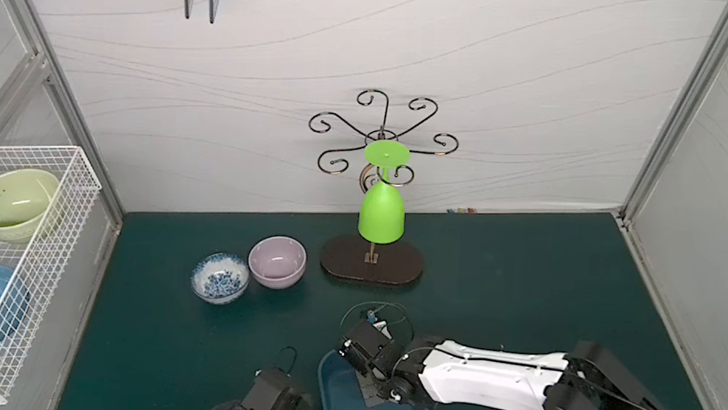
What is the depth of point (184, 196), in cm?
123.3
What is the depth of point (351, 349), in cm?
74.8
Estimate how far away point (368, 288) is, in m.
1.110
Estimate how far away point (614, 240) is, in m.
1.220
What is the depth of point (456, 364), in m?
0.628
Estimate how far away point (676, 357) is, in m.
1.006
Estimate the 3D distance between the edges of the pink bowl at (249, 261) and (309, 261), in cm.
11.9
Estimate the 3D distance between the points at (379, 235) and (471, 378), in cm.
42.0
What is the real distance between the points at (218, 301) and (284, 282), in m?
0.133
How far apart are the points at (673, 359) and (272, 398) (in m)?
0.780
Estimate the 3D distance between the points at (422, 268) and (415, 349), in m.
0.458
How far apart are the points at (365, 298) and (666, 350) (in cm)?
58.4
